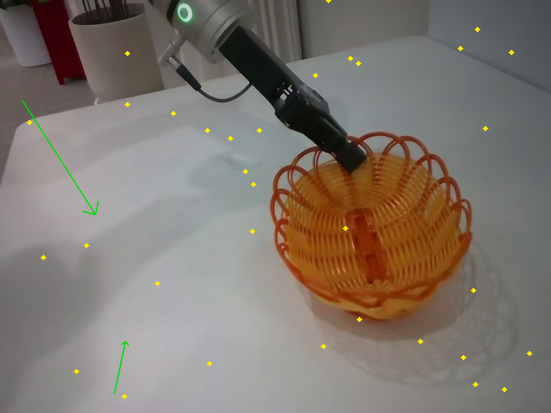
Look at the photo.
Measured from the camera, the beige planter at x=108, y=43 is 67.3 inches away.
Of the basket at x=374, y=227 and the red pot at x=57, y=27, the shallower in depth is the basket.
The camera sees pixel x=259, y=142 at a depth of 21.1 inches.
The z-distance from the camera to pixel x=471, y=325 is 12.0 inches.
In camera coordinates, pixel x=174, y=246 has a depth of 15.9 inches.
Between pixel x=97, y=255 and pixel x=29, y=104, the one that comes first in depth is pixel x=97, y=255.
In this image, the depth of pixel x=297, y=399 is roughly 10.9 inches.
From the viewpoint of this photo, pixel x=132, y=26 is 67.1 inches away.
